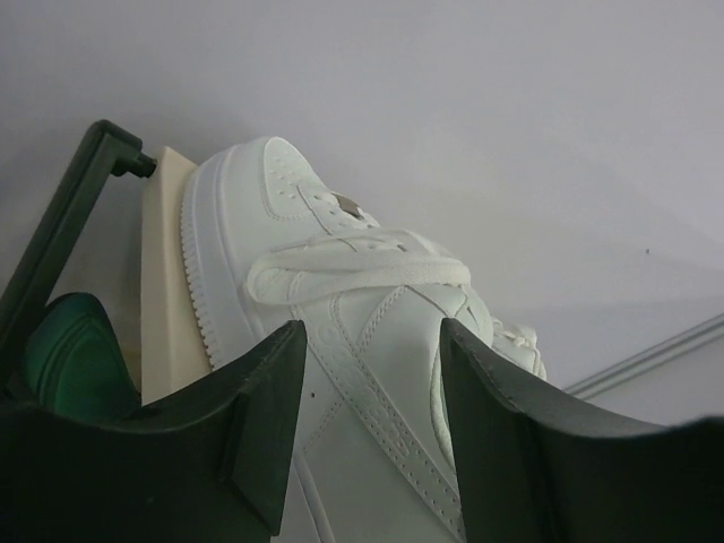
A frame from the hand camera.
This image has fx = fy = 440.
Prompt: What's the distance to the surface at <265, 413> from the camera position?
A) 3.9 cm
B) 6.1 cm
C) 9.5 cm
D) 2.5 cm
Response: C)

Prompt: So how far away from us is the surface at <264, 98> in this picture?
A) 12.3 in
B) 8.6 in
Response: A)

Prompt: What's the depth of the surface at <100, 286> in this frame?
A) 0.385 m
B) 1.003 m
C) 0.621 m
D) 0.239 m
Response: A)

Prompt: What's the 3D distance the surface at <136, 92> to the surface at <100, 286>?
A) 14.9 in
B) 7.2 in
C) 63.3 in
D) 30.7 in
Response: B)

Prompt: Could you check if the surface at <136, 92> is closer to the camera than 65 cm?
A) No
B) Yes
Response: B)

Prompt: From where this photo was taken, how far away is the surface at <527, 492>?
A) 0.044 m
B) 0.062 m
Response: B)

